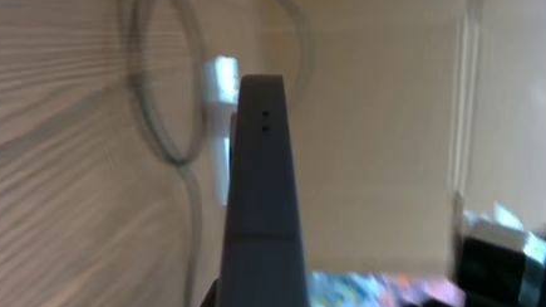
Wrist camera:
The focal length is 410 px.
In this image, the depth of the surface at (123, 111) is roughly 32.5 cm.
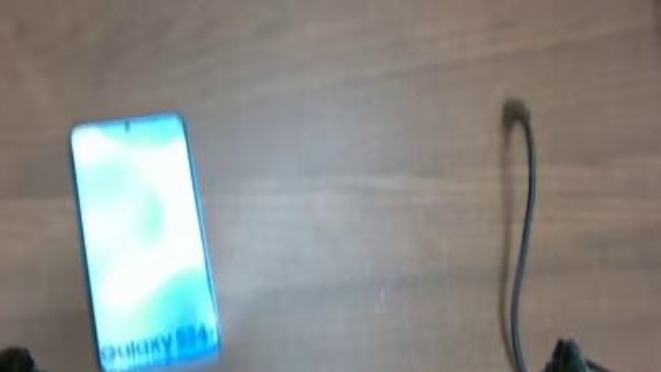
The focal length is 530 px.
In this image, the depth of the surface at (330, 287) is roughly 36.3 cm.
